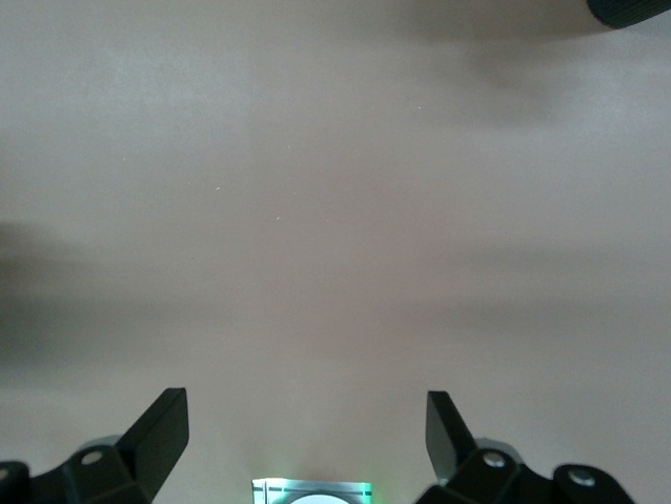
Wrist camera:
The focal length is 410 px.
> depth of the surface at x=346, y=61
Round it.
20 in, roughly.
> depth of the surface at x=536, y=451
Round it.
25 in, roughly.
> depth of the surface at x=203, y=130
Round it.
21 in, roughly.
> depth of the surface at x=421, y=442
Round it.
25 in, roughly.
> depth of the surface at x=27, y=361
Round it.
25 in, roughly.
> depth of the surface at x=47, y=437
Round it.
26 in, roughly.
